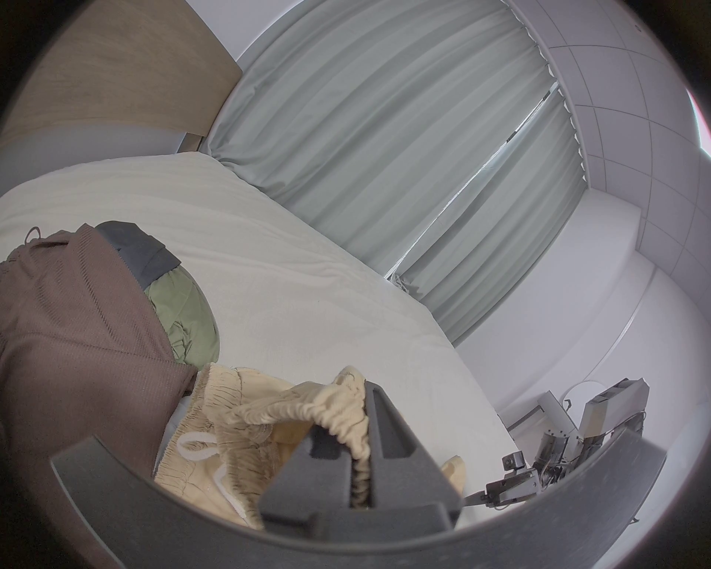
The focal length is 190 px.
* **camera distance difference the surface at (478,280) vs the surface at (287,260):** 1.02 metres
* **depth of the surface at (409,218):** 1.20 metres
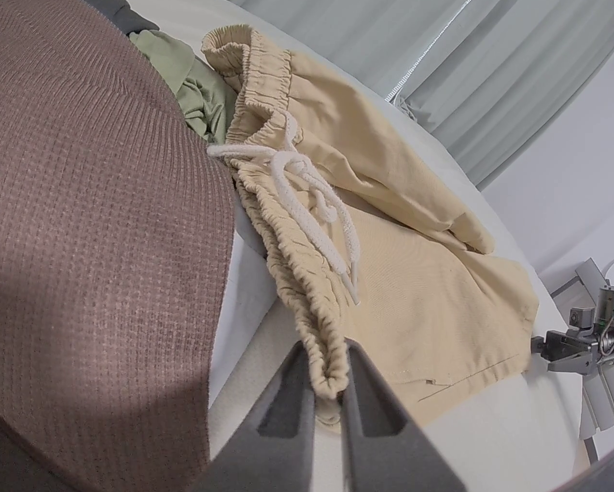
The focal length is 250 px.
* **depth of the surface at (399,51):** 0.94 metres
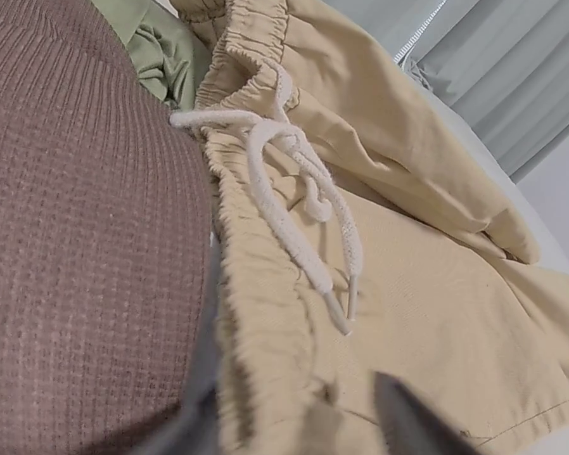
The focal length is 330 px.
* **depth of the surface at (492,87):** 1.37 metres
